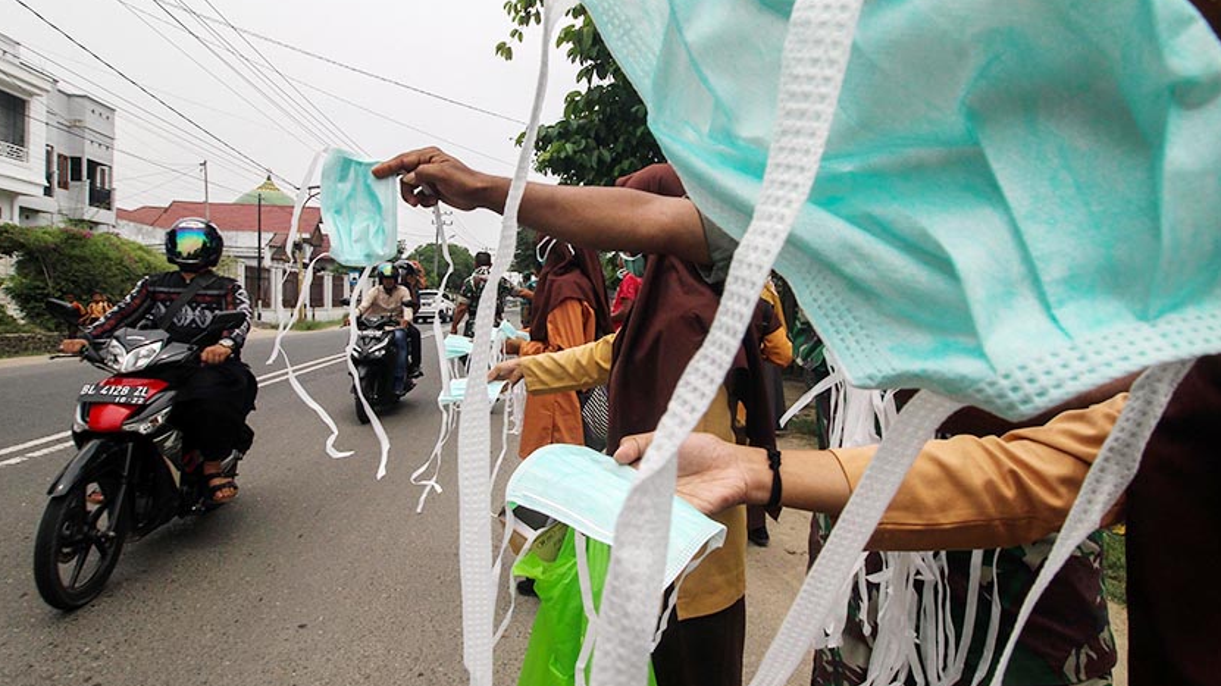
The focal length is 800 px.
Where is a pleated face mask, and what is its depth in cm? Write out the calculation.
Pixel: (357, 209)
Edge pixels: (338, 149), (372, 263)
Size in pixels = sqrt((372 - 338)^2 + (263 - 149)^2) = 119 px
Actual size: about 16.1 cm
Distance = focal length * actual size / size in pixels = 800 * 16.1 / 119 = 108.2 cm
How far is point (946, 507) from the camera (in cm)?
73.4
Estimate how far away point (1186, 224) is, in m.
0.466
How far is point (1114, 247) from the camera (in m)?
0.485
